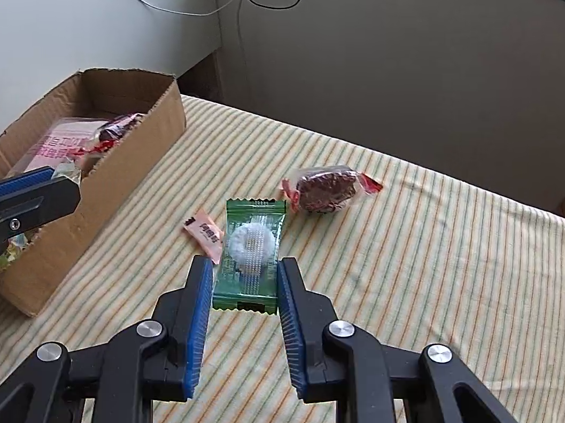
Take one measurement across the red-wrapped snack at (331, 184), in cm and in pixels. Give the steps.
Physical span ≈ 3.5 cm
Opposite edges: (329, 166), (334, 211)
Span in the image = √((334 − 329)² + (211 − 166)²) = 45 px
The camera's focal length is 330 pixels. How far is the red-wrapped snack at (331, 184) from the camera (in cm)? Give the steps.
Distance from the camera = focal length × physical span / span in the image = 330 × 3.5 / 45 = 25.7 cm
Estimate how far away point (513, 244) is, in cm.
21.4
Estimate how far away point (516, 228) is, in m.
0.224
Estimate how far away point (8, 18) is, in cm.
33.1
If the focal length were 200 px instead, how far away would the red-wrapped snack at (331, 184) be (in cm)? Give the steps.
Distance from the camera = focal length × physical span / span in the image = 200 × 3.5 / 45 = 15.6 cm
